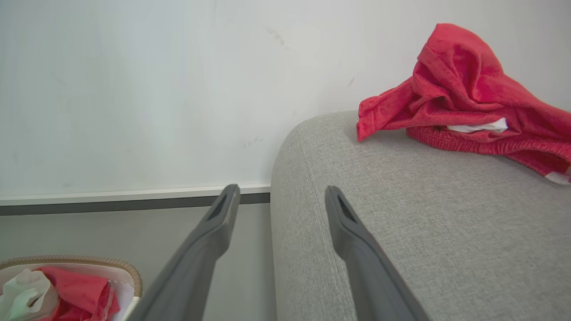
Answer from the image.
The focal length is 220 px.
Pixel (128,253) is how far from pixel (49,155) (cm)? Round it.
Approximately 30cm.

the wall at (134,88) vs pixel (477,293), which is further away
The wall at (134,88).

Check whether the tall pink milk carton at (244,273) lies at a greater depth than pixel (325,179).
No tall pink milk carton in this image.

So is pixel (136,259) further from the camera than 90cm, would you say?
No.

